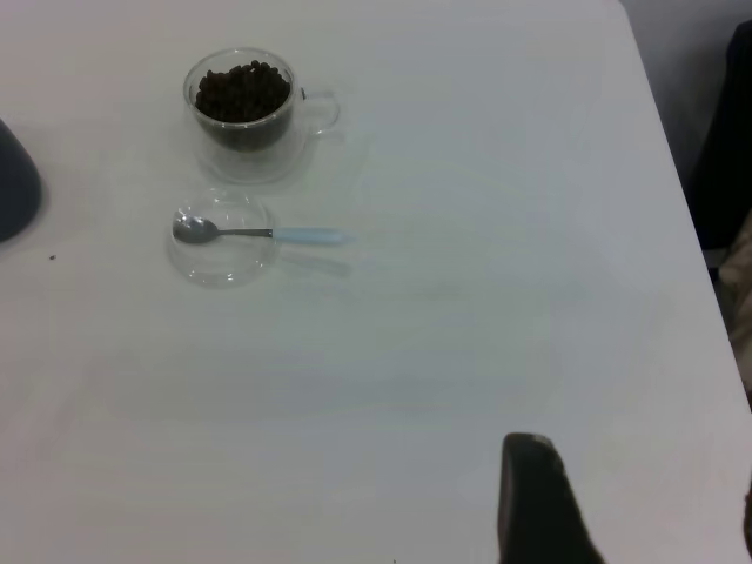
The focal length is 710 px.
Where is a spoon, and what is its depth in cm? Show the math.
Pixel: (192, 229)
Opposite edges: (173, 228), (342, 243)
Apparent size = √((342 − 173)² + (243 − 228)²) = 170 px
Physical size ≈ 13.3 cm
Depth = focal length × physical size / apparent size = 710 × 13.3 / 170 = 55.5 cm
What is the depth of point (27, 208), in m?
0.563
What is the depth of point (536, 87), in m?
0.663
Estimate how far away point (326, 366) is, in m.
0.510
